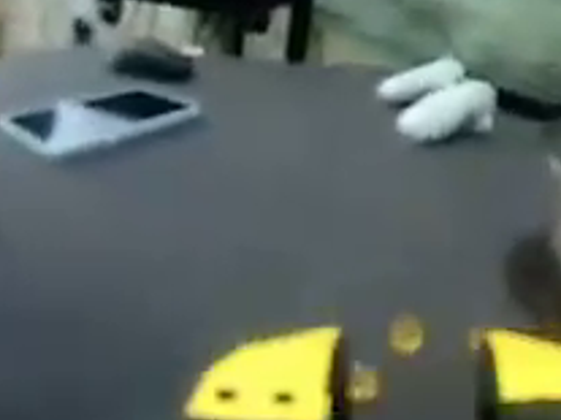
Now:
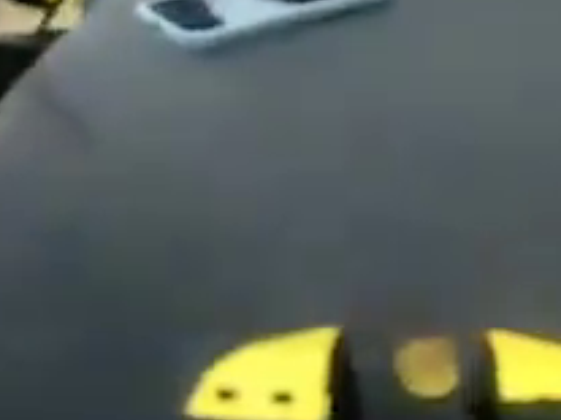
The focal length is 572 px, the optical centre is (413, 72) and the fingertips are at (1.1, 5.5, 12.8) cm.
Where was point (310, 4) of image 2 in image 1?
[135, 123]
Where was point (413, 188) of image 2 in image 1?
[236, 265]
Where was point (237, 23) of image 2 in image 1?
[82, 138]
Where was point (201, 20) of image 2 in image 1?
[53, 134]
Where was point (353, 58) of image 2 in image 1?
[179, 168]
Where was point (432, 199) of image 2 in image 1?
[250, 272]
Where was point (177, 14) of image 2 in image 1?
[33, 129]
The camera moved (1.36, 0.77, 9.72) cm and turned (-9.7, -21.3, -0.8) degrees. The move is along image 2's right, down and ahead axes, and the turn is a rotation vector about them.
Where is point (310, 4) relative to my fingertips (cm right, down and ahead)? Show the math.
Match in image 1: (135, 123)
Lens distortion: too large to triangulate
Depth by eye ~ 35.6 cm
Right of the camera = (x - centre x) * depth / focal length = (310 - 413) * 35.6 / 572 = -6.4 cm
Down from the camera = (y - centre y) * depth / focal length = (4 - 72) * 35.6 / 572 = -4.2 cm
Offset = (right, down, depth) - fingertips = (-6.4, -4.2, 35.6) - (1.1, 5.5, 12.8) = (-7.5, -9.7, 22.8) cm
Between the fingers? no
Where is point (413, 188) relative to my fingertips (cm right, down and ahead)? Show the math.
Match in image 1: (236, 265)
Lens distortion: too large to triangulate
Depth by eye ~ 19.9 cm
Right of the camera = (x - centre x) * depth / focal length = (413 - 413) * 19.9 / 572 = 0.0 cm
Down from the camera = (y - centre y) * depth / focal length = (188 - 72) * 19.9 / 572 = 4.0 cm
Offset = (right, down, depth) - fingertips = (0.0, 4.0, 19.9) - (1.1, 5.5, 12.8) = (-1.1, -1.5, 7.1) cm
Between the fingers? no
